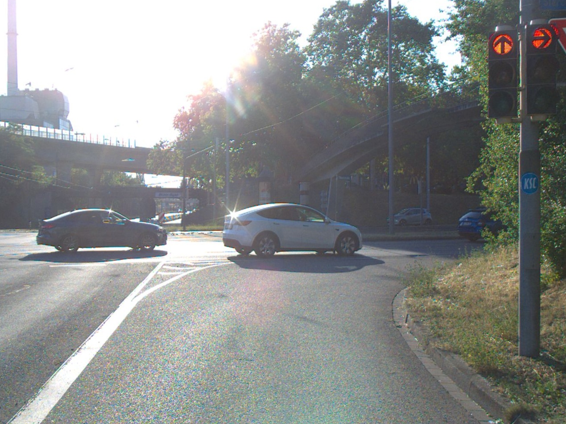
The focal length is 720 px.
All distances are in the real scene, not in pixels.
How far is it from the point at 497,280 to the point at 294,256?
10.7m

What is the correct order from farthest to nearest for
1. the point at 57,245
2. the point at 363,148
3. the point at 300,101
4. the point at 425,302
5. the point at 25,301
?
1. the point at 300,101
2. the point at 363,148
3. the point at 57,245
4. the point at 25,301
5. the point at 425,302

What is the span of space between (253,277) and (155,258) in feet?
21.3

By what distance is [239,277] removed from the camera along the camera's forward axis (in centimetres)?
1601

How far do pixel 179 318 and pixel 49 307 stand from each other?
7.88 feet

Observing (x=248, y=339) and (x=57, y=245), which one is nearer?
(x=248, y=339)

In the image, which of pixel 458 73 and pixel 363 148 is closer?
pixel 363 148

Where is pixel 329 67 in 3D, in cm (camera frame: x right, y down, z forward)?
(471, -1389, 7306)

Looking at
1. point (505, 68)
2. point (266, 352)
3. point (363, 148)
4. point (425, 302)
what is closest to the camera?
point (505, 68)

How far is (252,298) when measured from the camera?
12.4m

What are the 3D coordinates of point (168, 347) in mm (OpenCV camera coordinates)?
(-1258, 1418, 7881)

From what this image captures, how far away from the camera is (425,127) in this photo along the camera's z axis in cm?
4663

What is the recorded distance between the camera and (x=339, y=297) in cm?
1276

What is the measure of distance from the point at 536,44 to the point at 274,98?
69.9 meters

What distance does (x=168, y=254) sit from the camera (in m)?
23.6

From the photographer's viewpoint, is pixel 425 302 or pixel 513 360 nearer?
pixel 513 360

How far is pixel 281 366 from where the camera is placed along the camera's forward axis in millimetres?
7181

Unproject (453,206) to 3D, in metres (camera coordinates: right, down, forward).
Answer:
(17.87, -0.50, 77.30)

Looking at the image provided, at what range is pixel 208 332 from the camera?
9077 millimetres

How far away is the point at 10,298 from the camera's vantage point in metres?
12.1

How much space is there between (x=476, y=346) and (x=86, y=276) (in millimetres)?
11011

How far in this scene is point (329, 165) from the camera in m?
71.8

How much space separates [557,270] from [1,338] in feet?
26.3
